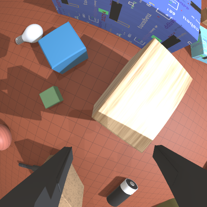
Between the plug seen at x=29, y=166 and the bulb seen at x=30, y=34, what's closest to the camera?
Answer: the bulb
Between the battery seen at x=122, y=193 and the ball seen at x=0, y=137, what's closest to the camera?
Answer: the ball
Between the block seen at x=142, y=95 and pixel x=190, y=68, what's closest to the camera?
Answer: the block seen at x=142, y=95
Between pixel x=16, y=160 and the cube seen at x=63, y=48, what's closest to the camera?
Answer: the cube seen at x=63, y=48
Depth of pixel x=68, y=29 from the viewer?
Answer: approximately 10.0 cm
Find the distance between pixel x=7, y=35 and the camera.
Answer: approximately 12.7 cm
